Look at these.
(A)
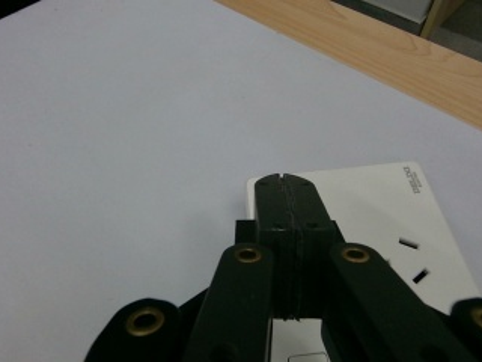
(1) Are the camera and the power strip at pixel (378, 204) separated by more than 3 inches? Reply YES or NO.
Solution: YES
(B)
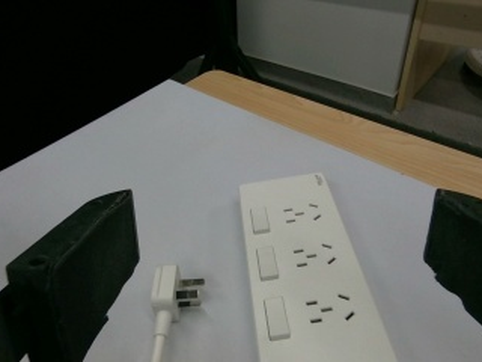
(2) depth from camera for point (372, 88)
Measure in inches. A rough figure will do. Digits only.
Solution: 57
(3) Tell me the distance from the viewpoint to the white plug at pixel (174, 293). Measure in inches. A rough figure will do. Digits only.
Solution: 10
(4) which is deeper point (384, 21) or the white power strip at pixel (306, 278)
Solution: point (384, 21)
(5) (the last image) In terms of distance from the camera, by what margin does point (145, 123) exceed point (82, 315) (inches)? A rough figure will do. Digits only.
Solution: 16
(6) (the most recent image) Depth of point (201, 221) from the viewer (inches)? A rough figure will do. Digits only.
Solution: 13
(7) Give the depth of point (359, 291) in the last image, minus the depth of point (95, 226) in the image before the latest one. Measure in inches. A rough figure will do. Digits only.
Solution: 2
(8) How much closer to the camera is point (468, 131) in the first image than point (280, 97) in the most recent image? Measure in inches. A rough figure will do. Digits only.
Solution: 13
